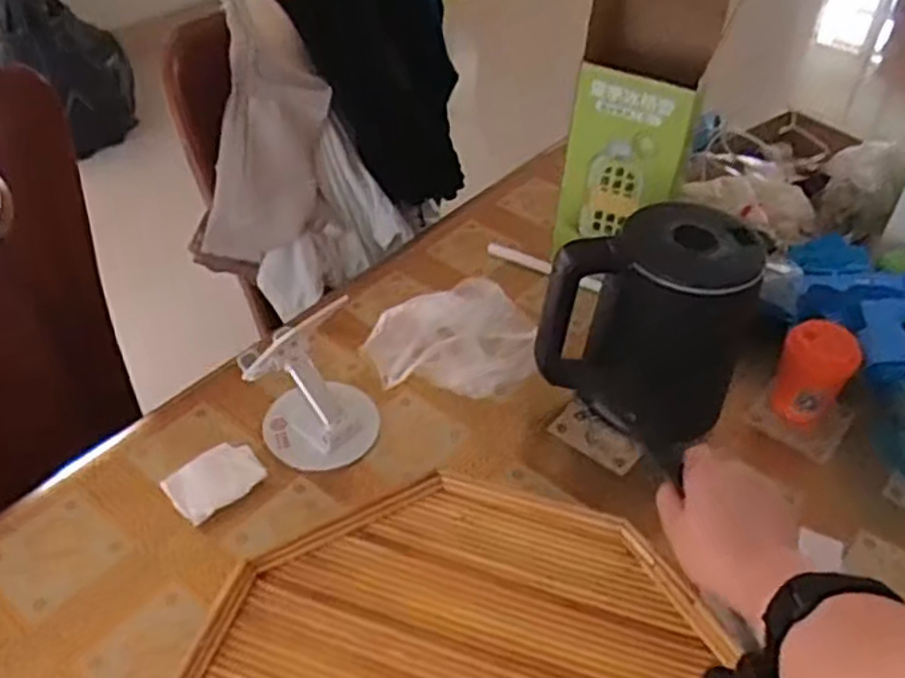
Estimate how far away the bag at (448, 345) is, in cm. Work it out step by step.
Edge pixels: (365, 340), (534, 340)
True span ≈ 15.0 cm
Span in pixels = 534 − 365 = 169 px
Focal length ≈ 820 px
Distance = focal length × true span / span in pixels = 820 × 15.0 / 169 = 72.8 cm
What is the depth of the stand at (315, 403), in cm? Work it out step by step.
Edge pixels: (298, 322), (338, 469)
True span ≈ 12.3 cm
Span in pixels = √((338 − 298)² + (469 − 322)²) = 152 px
Distance = focal length × true span / span in pixels = 820 × 12.3 / 152 = 66.4 cm
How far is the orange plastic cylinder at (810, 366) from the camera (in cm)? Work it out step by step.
Edge pixels: (843, 325), (776, 415)
True span ≈ 9.6 cm
Span in pixels = √((843 − 776)² + (415 − 325)²) = 112 px
Distance = focal length × true span / span in pixels = 820 × 9.6 / 112 = 70.3 cm
